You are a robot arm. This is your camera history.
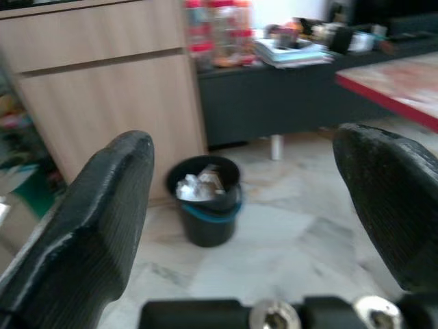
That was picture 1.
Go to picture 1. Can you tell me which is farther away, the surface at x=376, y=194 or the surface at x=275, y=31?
the surface at x=275, y=31
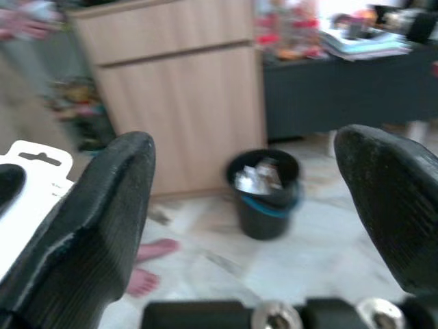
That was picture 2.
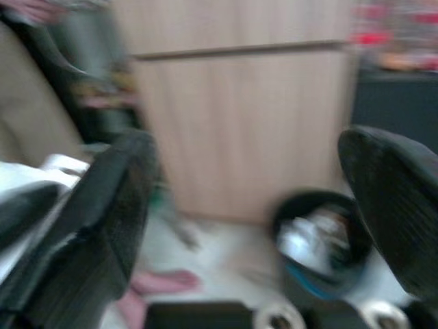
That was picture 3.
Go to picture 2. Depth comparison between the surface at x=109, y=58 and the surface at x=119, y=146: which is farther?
the surface at x=109, y=58
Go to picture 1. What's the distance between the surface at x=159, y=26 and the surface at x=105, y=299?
912 mm
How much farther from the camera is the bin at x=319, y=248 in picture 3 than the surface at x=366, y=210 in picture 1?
659 mm
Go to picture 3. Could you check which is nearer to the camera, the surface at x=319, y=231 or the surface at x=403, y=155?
the surface at x=403, y=155
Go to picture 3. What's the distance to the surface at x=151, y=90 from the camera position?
803 mm
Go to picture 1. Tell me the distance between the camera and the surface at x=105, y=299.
66 mm
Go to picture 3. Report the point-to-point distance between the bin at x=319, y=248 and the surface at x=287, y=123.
347 mm
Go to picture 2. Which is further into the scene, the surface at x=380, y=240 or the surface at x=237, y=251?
the surface at x=237, y=251
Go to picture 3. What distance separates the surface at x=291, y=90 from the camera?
668 mm
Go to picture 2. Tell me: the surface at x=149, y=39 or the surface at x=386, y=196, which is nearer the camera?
the surface at x=386, y=196
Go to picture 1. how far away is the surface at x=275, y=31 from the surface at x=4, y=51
1068 mm
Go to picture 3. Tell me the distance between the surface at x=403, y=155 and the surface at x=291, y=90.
635 mm
